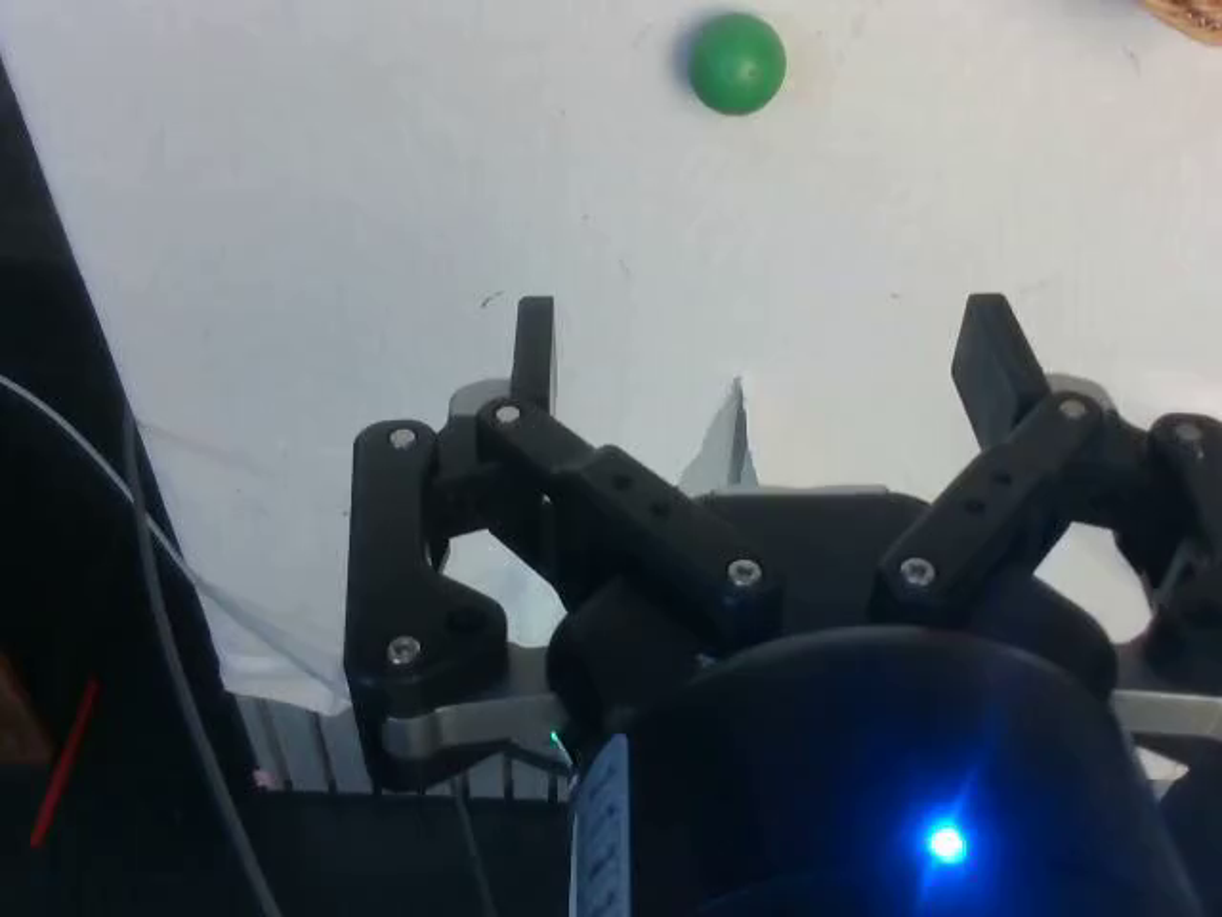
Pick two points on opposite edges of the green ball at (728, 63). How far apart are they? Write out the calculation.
Real size ≈ 4.2 cm
Endpoints: (690, 63), (785, 63)
Apparent size = 785 − 690 = 95 px
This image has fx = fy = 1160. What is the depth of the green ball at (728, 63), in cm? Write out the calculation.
Depth = focal length × real size / apparent size = 1160 × 4.2 / 95 = 51.3 cm
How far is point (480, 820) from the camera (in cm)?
109.6
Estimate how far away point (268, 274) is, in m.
0.65
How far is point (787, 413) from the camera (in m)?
0.71
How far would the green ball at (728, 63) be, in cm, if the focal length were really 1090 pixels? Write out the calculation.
Depth = focal length × real size / apparent size = 1090 × 4.2 / 95 = 48.2 cm
